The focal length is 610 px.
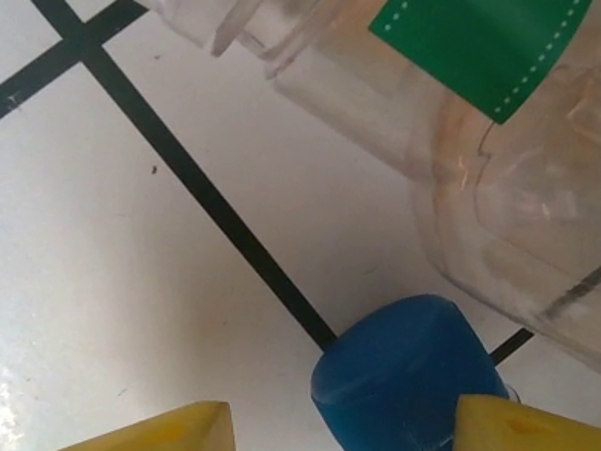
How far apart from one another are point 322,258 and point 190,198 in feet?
0.09

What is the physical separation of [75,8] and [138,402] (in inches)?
2.72

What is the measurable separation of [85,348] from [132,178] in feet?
0.10

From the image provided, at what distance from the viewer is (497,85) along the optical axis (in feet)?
0.20

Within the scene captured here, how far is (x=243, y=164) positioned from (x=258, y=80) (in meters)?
0.01

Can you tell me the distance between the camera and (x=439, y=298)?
4.18 inches

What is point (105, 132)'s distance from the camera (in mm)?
97

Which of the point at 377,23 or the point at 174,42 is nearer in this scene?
the point at 377,23

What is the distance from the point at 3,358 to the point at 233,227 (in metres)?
0.04

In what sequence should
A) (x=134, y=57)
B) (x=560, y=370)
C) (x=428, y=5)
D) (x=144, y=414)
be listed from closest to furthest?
1. (x=428, y=5)
2. (x=134, y=57)
3. (x=144, y=414)
4. (x=560, y=370)

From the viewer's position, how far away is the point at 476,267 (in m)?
0.12

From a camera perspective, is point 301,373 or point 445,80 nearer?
point 445,80

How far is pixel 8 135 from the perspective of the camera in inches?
3.70

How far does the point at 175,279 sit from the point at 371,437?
43mm

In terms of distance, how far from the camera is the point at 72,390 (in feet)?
0.36

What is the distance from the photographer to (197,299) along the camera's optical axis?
0.11 meters

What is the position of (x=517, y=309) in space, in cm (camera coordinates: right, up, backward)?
(4.6, -1.7, -12.5)

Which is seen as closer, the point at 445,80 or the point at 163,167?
the point at 445,80

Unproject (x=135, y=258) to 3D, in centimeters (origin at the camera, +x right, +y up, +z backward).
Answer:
(-2.8, -0.6, -10.5)

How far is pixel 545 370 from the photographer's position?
0.14 metres

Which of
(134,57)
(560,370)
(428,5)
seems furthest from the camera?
(560,370)

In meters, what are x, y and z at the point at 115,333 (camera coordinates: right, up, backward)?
(-0.032, -0.019, -0.109)

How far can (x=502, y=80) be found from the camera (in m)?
0.06
